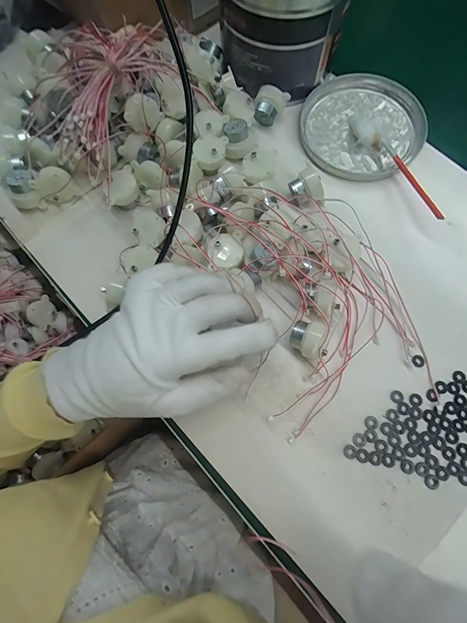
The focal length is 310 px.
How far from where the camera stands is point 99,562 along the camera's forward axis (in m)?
0.216

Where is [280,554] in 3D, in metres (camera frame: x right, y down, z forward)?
(0.035, 0.179, 0.231)

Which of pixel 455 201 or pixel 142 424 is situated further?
pixel 142 424

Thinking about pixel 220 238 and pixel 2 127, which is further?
pixel 2 127

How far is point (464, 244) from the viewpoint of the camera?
30.5cm

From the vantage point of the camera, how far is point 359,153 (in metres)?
0.337

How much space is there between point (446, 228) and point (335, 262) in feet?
0.432

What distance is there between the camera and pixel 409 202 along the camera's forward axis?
321mm

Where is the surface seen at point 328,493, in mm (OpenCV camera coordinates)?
(74, 141, 244)

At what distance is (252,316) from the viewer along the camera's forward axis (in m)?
0.237

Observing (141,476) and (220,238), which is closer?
(220,238)

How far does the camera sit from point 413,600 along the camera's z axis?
0.137 m

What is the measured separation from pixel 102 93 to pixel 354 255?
0.264 m

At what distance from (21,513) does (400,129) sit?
19.19 inches

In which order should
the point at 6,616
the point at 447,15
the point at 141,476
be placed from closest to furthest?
the point at 6,616, the point at 141,476, the point at 447,15

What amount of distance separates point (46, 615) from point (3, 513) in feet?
0.234

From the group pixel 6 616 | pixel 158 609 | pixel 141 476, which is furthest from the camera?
pixel 141 476

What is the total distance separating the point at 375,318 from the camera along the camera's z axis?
10.90 inches

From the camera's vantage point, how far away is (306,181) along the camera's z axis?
29.6 cm

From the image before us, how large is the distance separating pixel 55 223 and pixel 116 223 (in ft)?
0.204

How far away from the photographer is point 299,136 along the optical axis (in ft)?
1.123

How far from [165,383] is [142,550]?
0.602ft

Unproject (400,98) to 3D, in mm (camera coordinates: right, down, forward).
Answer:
(187, -238, 351)
